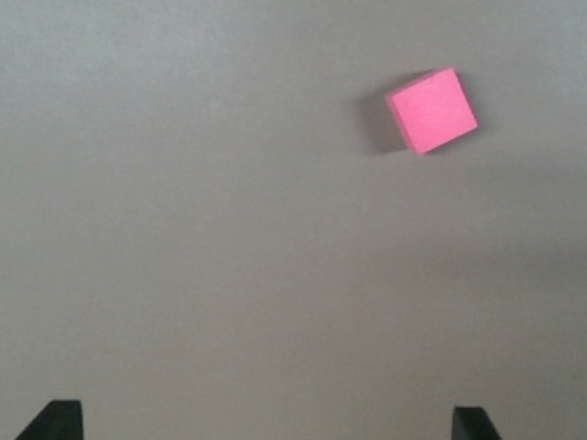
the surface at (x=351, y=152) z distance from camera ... 0.626 metres
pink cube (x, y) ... (x=432, y=110)
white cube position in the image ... No white cube visible
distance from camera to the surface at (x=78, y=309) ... 0.674 metres
